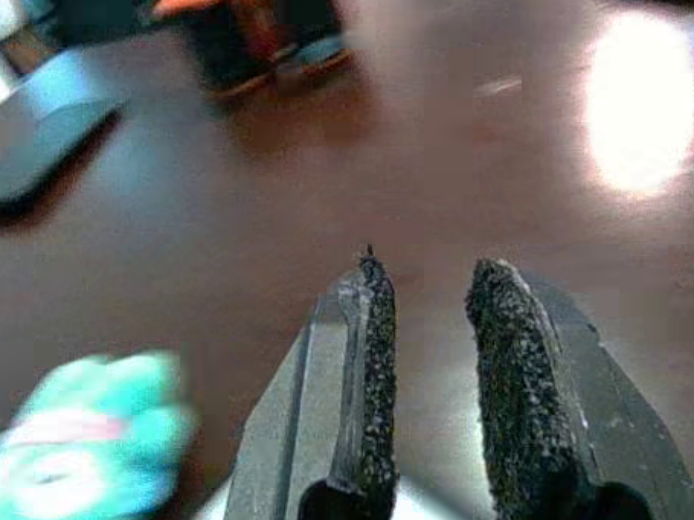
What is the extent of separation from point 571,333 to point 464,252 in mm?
182

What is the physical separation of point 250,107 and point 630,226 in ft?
1.044

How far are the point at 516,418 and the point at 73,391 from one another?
0.189 metres

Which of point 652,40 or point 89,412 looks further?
point 652,40

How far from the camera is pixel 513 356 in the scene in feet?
0.272

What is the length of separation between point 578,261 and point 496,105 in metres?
0.142

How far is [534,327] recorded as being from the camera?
8.4 cm

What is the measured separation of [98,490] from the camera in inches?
8.02

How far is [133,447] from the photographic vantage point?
0.216 meters

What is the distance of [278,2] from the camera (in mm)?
464

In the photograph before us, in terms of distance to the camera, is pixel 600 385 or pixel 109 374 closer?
pixel 600 385

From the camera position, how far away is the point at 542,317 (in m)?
0.086

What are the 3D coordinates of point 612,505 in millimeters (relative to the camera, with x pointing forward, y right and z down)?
(67, 29, 27)

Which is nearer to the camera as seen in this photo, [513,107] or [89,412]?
[89,412]

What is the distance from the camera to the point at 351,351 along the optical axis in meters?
0.084

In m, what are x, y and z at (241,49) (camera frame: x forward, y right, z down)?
(0.478, -0.085, -0.169)

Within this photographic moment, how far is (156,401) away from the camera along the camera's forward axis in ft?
0.751

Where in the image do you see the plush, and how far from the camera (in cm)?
[63,471], 20.5 cm
